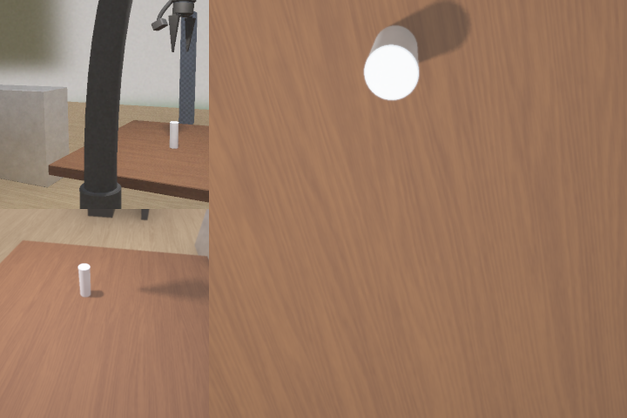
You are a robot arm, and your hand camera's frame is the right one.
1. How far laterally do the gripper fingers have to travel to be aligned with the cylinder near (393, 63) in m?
Left by 0.021 metres
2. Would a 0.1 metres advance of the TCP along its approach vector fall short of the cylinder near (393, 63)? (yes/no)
Yes
